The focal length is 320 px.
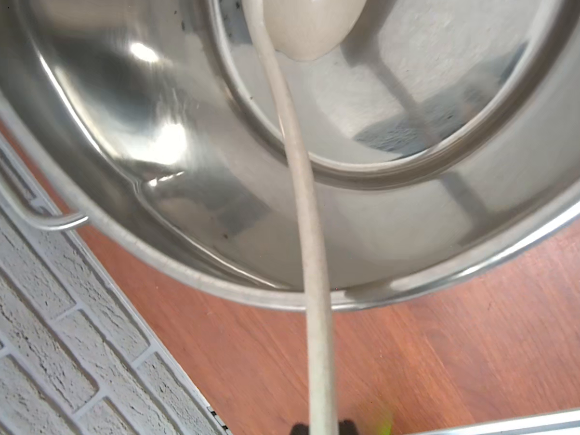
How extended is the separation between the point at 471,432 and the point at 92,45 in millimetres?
417

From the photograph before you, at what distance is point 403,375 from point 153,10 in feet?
1.12

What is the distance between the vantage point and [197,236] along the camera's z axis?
16.9cm

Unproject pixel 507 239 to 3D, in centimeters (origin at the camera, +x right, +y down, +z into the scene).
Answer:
(5.6, 0.5, 7.7)

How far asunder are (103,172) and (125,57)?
0.07 meters

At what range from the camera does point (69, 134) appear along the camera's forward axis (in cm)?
16.8

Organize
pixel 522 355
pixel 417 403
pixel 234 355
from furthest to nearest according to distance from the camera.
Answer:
pixel 234 355 > pixel 417 403 > pixel 522 355

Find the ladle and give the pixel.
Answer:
(297, 150)

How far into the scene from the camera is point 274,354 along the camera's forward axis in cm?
38.6

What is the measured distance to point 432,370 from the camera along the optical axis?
0.962 ft

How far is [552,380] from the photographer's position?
24.4 centimetres

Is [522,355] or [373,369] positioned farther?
[373,369]

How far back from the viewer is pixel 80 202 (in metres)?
0.15

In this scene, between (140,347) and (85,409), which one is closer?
(85,409)

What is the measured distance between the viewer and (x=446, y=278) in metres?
0.09

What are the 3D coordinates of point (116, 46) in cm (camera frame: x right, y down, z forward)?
(-9.1, -8.5, 19.3)

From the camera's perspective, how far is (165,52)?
0.21 metres

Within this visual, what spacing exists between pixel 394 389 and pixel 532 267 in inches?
7.14
